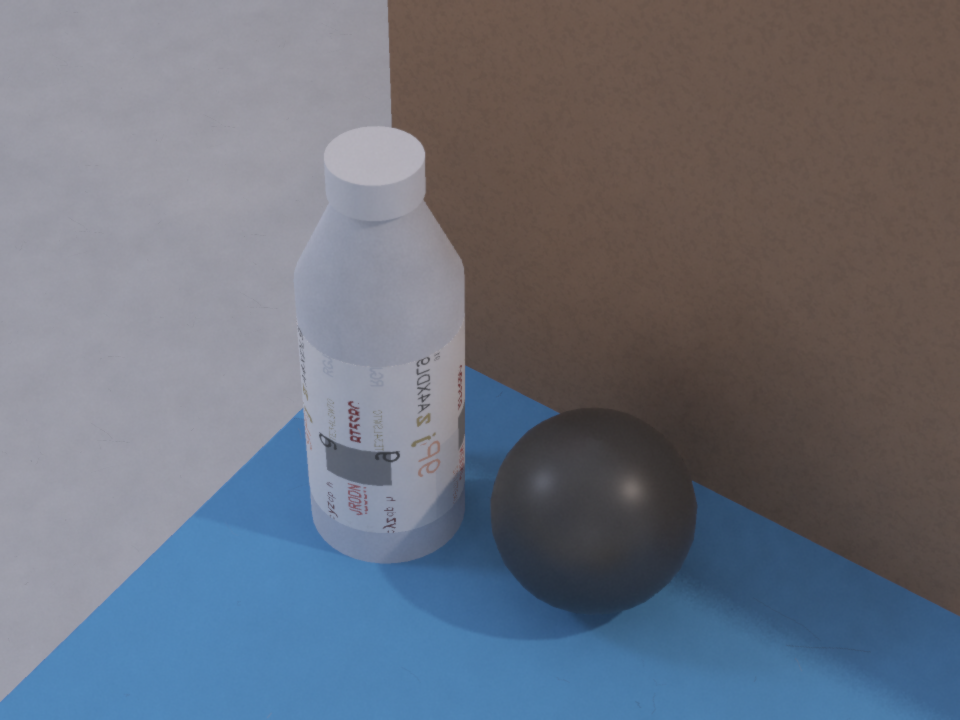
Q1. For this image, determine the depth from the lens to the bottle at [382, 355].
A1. ~0.594 m

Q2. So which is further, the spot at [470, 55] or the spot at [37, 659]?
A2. the spot at [37, 659]

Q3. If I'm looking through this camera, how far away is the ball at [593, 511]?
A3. ~0.596 m

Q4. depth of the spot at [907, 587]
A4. ~0.648 m

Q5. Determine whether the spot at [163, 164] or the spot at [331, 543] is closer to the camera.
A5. the spot at [331, 543]

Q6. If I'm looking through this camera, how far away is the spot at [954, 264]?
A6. ~0.562 m

